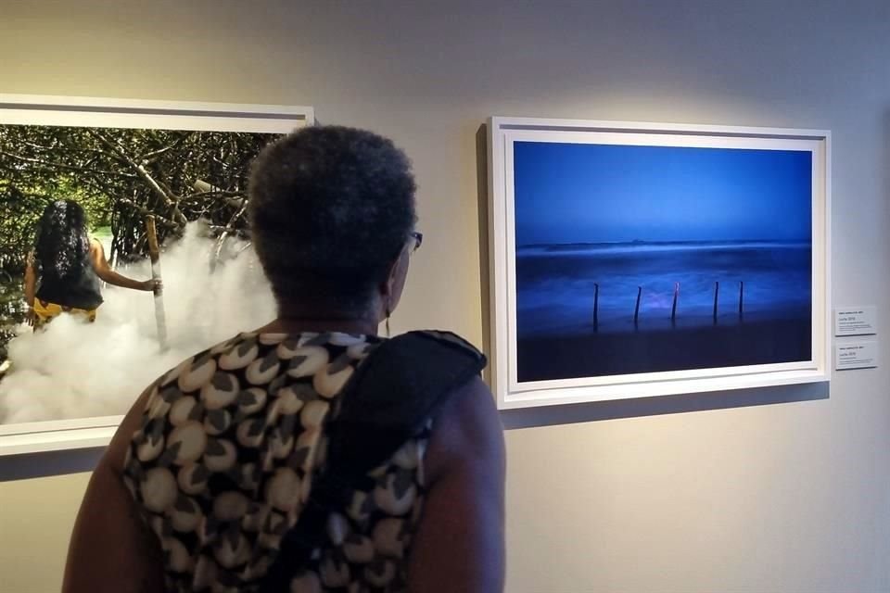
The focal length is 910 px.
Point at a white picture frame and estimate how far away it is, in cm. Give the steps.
Position in the image: (657, 378)
Edge pixels: (490, 270), (830, 250)
Size in the image = √((830 - 490)² + (270 - 250)²) = 341 px
True size ≈ 86.7 cm
Depth = focal length × true size / size in the image = 910 × 86.7 / 341 = 231.4 cm
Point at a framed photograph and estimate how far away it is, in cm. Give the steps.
Position in the image: (655, 258)
Edge pixels: (491, 267), (828, 250)
Size in the image = √((828 - 491)² + (267 - 250)²) = 337 px
True size ≈ 87.3 cm
Depth = focal length × true size / size in the image = 910 × 87.3 / 337 = 235.7 cm
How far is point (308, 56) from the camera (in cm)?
213.6
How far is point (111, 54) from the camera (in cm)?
203.0
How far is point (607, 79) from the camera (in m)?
2.331
